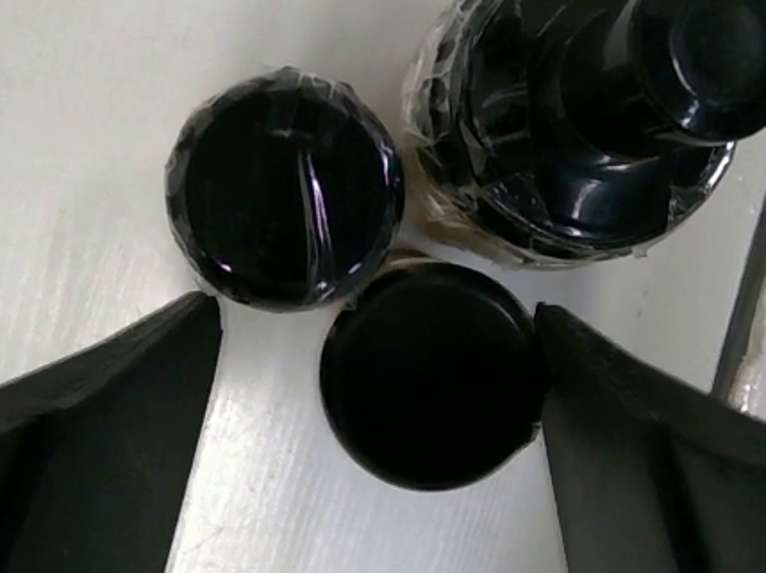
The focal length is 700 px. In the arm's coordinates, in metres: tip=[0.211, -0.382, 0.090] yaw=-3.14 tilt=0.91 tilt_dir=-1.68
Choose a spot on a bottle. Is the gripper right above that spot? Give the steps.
Bottle: at (584, 90)
Where the gripper would land: (371, 313)
Error right in the picture ≈ 0.026 m
Error up in the picture ≈ 0.037 m
Picture right, in the arm's axes = (cos(yaw), sin(yaw)) = (cos(-3.14), sin(-3.14)) = (-1.000, -0.002)
Picture up, in the arm's axes = (-sin(yaw), cos(yaw)) = (0.002, -1.000)
Move = error right × picture right + error up × picture up = 0.026 × (-1.000, -0.002) + 0.037 × (0.002, -1.000) = (-0.026, -0.037) m
Goal = tip + move = (0.211, -0.382) + (-0.026, -0.037) = (0.185, -0.419) m
Distance to move = √((-0.026)² + (-0.037)²) = 0.045 m
Lined up (within 0.02 m)? 0.045 ≥ 0.02, so no
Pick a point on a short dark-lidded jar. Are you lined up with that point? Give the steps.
Short dark-lidded jar: at (283, 170)
Where the gripper would land: (371, 313)
Error right in the picture ≈ -0.018 m
Error up in the picture ≈ 0.027 m
Picture right, in the arm's axes = (cos(yaw), sin(yaw)) = (cos(-3.14), sin(-3.14)) = (-1.000, -0.002)
Picture up, in the arm's axes = (-sin(yaw), cos(yaw)) = (0.002, -1.000)
Move = error right × picture right + error up × picture up = -0.018 × (-1.000, -0.002) + 0.027 × (0.002, -1.000) = (0.018, -0.027) m
Goal = tip + move = (0.211, -0.382) + (0.018, -0.027) = (0.229, -0.409) m
Distance to move = √(0.018² + (-0.027)²) = 0.032 m
Lined up (within 0.02 m)? 0.032 ≥ 0.02, so no
